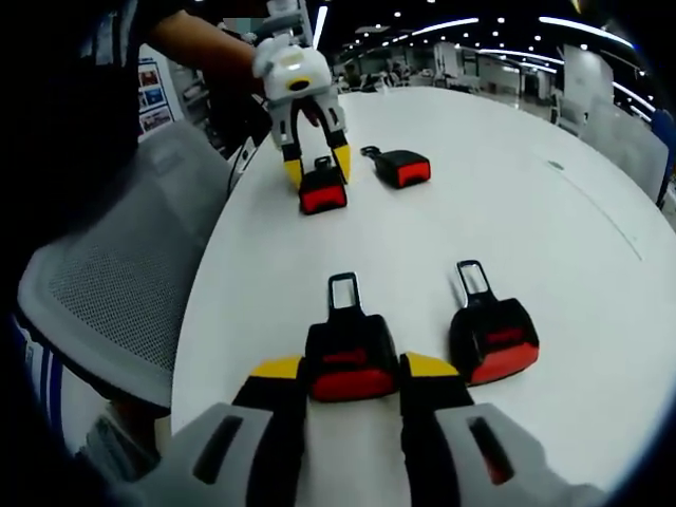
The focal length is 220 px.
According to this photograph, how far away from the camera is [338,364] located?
0.104 meters

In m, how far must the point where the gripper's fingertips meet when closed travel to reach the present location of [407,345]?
0.035

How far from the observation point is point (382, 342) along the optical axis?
11.2cm

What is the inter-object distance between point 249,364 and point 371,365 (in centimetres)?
9.0

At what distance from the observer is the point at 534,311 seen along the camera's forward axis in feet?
0.386

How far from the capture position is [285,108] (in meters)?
0.224

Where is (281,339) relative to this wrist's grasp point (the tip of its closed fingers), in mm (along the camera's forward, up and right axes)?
(20, 5, -50)

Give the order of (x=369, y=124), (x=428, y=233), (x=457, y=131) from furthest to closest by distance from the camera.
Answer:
(x=369, y=124), (x=457, y=131), (x=428, y=233)

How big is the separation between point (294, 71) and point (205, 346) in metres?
0.270

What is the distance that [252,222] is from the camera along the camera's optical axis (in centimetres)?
25.7

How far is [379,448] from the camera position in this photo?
0.287 ft

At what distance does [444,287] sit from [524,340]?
7.4cm

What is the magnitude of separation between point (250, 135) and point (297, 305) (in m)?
1.101

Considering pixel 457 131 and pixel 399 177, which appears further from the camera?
pixel 457 131

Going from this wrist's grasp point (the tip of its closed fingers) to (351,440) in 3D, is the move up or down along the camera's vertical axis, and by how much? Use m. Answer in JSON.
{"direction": "down", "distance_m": 0.039}

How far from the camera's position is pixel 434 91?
39.70 inches

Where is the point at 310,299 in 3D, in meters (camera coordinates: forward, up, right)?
(0.165, -0.031, -0.027)

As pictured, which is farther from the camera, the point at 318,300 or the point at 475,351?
the point at 318,300

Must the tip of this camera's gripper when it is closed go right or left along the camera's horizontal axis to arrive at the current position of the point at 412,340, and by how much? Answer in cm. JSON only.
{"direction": "right", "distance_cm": 3.8}

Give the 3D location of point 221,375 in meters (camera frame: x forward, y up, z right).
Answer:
(0.130, -0.087, -0.093)

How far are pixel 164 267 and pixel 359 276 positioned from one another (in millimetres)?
218

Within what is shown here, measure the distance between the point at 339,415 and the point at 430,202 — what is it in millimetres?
212

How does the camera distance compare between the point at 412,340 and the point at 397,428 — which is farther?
the point at 412,340

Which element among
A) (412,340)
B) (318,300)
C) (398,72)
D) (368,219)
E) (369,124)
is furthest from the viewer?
(398,72)

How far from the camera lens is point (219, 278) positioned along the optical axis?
0.200m

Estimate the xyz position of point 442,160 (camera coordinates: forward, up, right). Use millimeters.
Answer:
(289, 148, 143)

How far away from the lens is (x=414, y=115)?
20.08 inches
